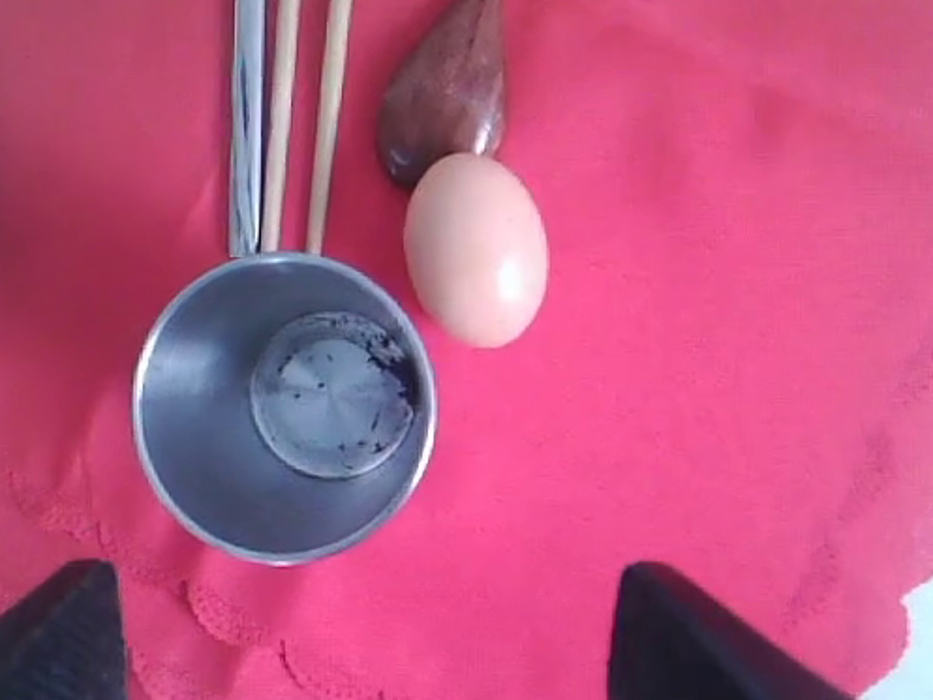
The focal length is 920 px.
Input: After turning the picture upside down, would the egg at (474, 224) end up nearer the bottom edge than the spoon at (445, 96)?
Output: no
Input: If the photo were a map with north at the top, would the spoon at (445, 96) be north of the egg at (474, 224)?
Output: yes
